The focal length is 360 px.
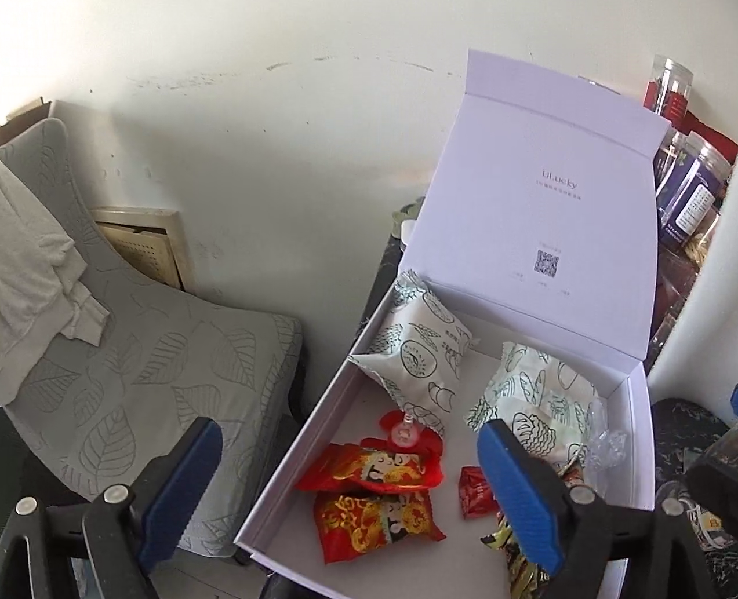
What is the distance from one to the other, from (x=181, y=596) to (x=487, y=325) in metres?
0.954

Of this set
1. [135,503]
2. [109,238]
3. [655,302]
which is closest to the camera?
[135,503]

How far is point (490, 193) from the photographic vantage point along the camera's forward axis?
28.7 cm

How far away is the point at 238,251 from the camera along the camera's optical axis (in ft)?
2.192

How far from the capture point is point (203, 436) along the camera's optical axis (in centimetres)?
9.1

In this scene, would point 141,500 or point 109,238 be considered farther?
point 109,238

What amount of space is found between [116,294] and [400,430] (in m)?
0.663

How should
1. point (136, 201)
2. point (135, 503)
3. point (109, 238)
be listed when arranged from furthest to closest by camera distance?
point (109, 238), point (136, 201), point (135, 503)

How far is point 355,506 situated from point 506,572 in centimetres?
11.2

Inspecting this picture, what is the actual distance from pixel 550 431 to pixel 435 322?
0.109 m

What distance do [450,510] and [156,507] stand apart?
189mm

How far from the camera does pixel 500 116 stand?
12.32 inches

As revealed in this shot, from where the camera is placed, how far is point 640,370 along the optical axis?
0.732 feet

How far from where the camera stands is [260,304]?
0.749 meters

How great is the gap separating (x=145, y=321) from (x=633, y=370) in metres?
0.774

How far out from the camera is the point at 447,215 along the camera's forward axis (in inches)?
11.26

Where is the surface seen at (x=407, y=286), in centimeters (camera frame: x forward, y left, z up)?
(25.6, -2.8, 1.0)

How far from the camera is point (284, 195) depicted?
0.564m

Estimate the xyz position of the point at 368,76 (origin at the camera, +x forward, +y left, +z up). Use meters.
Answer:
(0.414, -0.003, 0.301)

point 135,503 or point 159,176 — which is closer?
point 135,503

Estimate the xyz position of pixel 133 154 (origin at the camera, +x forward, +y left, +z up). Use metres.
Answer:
(0.558, 0.467, 0.300)

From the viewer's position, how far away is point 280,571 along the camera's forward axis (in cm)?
12.3

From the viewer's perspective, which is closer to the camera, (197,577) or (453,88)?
(453,88)
